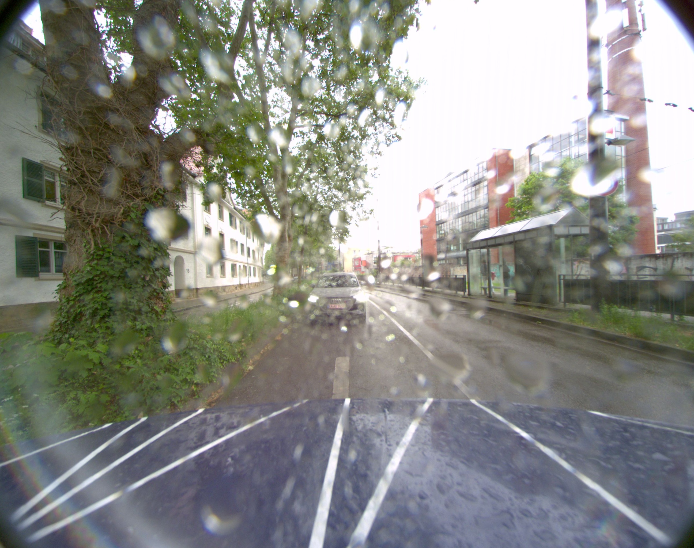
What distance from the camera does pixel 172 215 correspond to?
376 centimetres

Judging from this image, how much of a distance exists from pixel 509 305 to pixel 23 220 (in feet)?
60.3

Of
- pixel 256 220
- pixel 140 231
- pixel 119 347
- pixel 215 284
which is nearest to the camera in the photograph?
pixel 119 347

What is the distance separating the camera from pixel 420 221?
168 feet

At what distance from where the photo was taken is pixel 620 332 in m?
5.25

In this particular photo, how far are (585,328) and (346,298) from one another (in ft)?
19.9

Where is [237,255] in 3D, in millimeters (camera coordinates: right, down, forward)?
(-13869, -2595, 30414)

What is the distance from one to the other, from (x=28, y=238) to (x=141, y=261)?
36.5ft

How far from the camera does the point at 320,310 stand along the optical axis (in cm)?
728

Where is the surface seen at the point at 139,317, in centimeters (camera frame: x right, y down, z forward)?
(-267, 52, 311)

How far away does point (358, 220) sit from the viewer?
61.0ft

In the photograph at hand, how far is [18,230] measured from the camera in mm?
8834

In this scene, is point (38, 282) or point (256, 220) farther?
point (256, 220)

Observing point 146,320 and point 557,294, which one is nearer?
point 146,320

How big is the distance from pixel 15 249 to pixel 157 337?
36.5 ft

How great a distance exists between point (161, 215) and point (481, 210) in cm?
3983

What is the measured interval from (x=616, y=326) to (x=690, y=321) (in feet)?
3.99

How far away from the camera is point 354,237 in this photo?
22686 mm

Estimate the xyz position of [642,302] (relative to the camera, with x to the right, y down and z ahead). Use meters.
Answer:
(6.82, 0.59, 5.64)

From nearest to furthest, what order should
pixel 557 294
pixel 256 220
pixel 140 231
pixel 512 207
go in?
pixel 140 231 → pixel 557 294 → pixel 256 220 → pixel 512 207

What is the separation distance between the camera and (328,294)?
7.36 m

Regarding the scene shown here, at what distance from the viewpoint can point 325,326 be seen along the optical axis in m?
7.75

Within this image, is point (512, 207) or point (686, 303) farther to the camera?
point (512, 207)
